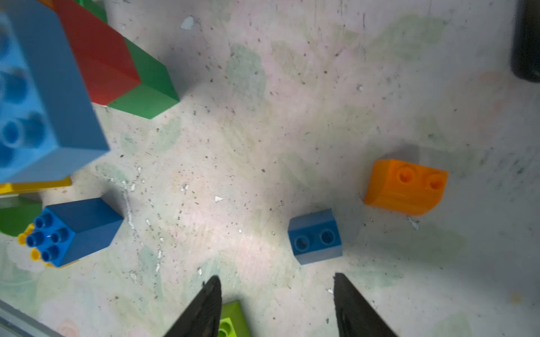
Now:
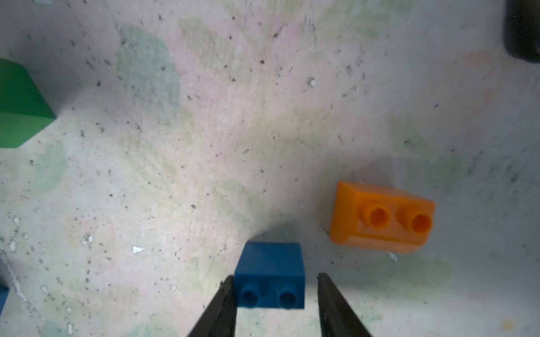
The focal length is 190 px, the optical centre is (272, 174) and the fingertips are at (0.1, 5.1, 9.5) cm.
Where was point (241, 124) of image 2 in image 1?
[305, 114]
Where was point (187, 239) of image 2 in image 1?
[255, 195]
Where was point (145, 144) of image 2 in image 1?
[236, 123]
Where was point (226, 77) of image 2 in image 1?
[298, 81]
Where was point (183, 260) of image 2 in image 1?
[250, 210]
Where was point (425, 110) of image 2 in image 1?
[445, 113]
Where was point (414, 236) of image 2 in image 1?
[432, 194]
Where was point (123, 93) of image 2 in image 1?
[226, 87]
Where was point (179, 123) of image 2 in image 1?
[262, 110]
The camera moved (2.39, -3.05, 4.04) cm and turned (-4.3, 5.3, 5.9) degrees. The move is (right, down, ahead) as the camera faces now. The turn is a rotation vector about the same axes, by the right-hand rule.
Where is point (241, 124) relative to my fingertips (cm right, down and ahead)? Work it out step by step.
In image 1: (305, 114)
Lens distortion: small
Corrected for the turn = (305, 114) rotated by (4.3, -5.3, -5.9) degrees = (281, 96)
Shift in x = 281 - 241 = 40 px
Pixels from centre = 281 - 272 = 9 px
Depth = (focal length · move right - pixels from centre · move ahead) / shift = (190 · 2.39 - 9 · 4.04) / 40 = (454.1 - 36.36) / 40 = 417.74 / 40 = 10.4 cm
Right of the camera ≈ -1.7 cm
Down from the camera ≈ -2.5 cm
From the fingertips = (right, down, depth) - fingertips = (-1.7, -2.5, 10.4) - (0.1, 5.1, 9.5) = (-1.8, -7.6, 0.9) cm
If I closed now, would that point be between the fingertips? no
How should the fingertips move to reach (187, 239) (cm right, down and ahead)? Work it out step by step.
In image 1: (255, 195)
Lens distortion: small
Corrected for the turn = (255, 195) rotated by (4.3, -5.3, -5.9) degrees = (239, 183)
Shift in y = 183 - 239 = -56 px
Pixels from centre = 183 - 174 = 9 px
Depth = (focal length · move down - pixels from centre · move ahead) / shift = (190 · (-3.05) - 9 · 4.04) / (-56) = (-579.5 - 36.36) / (-56) = -615.86 / (-56) = 11.0 cm
Right of the camera ≈ -4.9 cm
Down from the camera ≈ 3.5 cm
From the fingertips = (right, down, depth) - fingertips = (-4.9, 3.5, 11.0) - (0.1, 5.1, 9.5) = (-5.0, -1.6, 1.5) cm
If I closed now, would that point be between the fingertips? no
